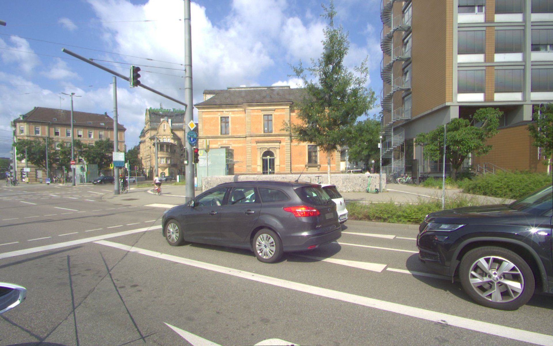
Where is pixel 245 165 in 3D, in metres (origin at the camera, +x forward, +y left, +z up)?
(40.04, 4.40, 1.70)

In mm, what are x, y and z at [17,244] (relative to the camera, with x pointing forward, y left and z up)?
(6723, 6170, -1514)

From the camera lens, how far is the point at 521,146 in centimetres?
2362

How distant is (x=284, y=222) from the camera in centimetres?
499

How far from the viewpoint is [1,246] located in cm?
655

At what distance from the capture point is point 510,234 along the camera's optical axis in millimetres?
3233

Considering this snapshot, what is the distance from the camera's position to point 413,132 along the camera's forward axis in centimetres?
3513

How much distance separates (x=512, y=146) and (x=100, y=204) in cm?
3236

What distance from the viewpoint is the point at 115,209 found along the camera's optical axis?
1488 centimetres

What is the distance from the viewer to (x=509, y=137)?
24.7 m

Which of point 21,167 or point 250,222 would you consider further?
point 21,167

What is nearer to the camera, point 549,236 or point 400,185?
point 549,236

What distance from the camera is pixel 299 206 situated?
5.00m

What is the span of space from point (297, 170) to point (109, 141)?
61.9m

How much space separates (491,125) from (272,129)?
95.9 ft

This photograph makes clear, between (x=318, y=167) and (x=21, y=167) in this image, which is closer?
(x=318, y=167)

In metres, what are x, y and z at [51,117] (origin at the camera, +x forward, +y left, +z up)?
(77.39, 61.81, 15.89)

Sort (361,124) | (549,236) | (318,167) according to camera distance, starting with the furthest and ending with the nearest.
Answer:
(318,167)
(361,124)
(549,236)

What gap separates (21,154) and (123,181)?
2725 inches

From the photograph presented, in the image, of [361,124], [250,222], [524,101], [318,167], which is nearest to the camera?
[250,222]

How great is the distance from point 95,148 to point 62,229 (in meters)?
78.3

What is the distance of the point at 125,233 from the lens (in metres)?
8.08

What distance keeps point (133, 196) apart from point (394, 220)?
2064 cm
